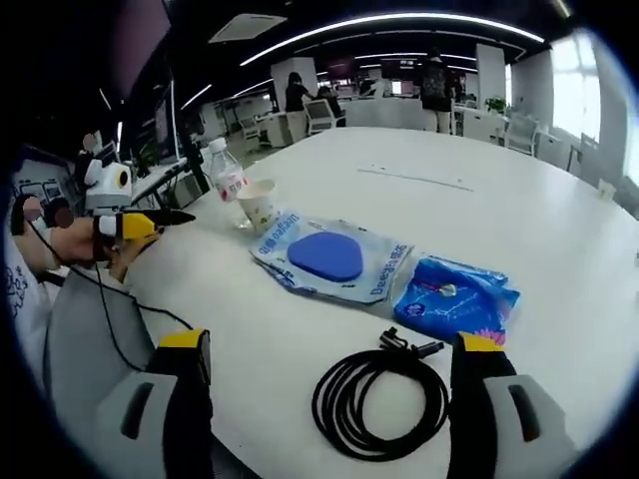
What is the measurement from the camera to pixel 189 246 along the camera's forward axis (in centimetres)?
37.0

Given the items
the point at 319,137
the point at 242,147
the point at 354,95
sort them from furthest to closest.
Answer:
the point at 242,147 → the point at 354,95 → the point at 319,137

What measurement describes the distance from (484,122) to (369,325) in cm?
314.1

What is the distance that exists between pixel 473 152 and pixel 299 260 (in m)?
0.715

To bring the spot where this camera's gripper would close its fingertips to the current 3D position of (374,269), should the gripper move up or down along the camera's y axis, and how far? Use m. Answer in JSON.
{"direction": "up", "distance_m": 0.023}

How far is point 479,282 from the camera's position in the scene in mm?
180

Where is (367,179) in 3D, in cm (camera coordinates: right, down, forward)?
(8.9, -14.7, 46.2)

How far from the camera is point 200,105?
3.459 meters

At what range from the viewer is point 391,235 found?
0.303 meters

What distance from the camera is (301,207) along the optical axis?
16.00 inches

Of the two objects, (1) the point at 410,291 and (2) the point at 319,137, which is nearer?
(1) the point at 410,291

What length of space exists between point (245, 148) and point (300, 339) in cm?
483.9

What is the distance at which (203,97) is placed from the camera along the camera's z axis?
3395 mm

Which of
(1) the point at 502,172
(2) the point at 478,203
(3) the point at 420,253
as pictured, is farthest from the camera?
(1) the point at 502,172

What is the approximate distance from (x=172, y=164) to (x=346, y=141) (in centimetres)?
64.0

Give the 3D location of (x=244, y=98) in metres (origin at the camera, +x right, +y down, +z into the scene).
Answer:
(-2.101, -3.582, 3.985)

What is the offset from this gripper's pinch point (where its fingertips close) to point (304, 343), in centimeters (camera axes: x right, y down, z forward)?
(-3.7, 4.7, 6.9)

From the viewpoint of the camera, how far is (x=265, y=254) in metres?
0.297

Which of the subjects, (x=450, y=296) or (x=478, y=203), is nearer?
(x=450, y=296)

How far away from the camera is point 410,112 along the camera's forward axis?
2.959ft

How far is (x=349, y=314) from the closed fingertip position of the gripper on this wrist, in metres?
0.091

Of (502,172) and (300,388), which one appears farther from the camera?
(502,172)

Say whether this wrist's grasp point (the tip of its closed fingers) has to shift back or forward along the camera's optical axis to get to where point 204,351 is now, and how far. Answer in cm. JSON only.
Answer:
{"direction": "back", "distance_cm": 4.9}

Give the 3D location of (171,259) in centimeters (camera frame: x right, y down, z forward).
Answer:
(-32.9, 3.5, 34.8)

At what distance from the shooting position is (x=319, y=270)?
25.8 cm

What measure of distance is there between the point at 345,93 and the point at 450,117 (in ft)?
5.942

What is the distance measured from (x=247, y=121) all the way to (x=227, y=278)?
4997 mm
